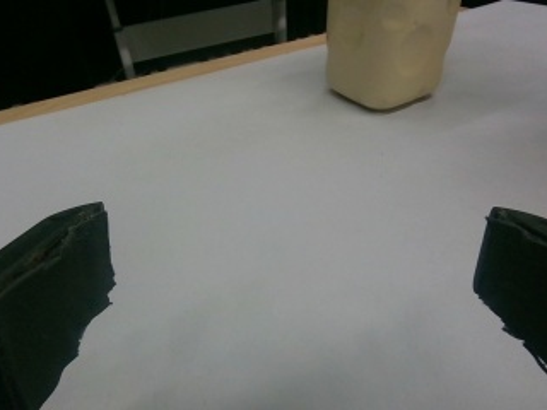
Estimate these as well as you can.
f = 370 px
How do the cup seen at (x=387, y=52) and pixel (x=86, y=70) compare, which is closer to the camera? The cup seen at (x=387, y=52), it seems.
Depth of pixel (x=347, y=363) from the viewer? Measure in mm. Roughly 157 mm from the viewpoint.
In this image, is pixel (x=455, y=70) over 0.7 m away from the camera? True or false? False
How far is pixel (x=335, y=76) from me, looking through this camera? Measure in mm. It's 337 mm away.
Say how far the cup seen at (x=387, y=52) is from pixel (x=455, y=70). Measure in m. It's about 0.145 m.
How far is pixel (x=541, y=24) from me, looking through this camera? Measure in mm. Looks like 487 mm.
